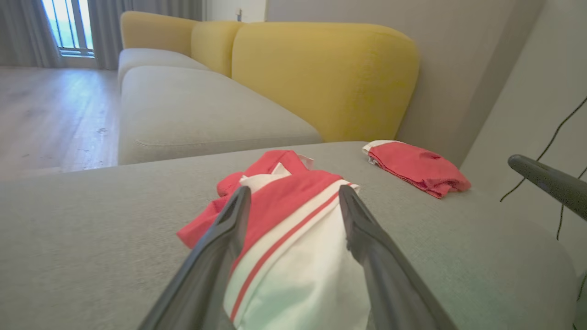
Distance from camera to the point at x=98, y=13 minus distance to the point at x=460, y=307: what is it?
=> The point at x=98, y=13 sits 221.2 centimeters further back.
Need the closer of the point at x=283, y=35 and the point at x=492, y=281 to the camera.
=> The point at x=492, y=281 is nearer.
Let me know the depth of the point at x=177, y=250.
=> That's 19.5 centimeters.
Who's farther from the camera here, the point at x=539, y=156 or the point at x=52, y=97?
=> My answer is the point at x=52, y=97.
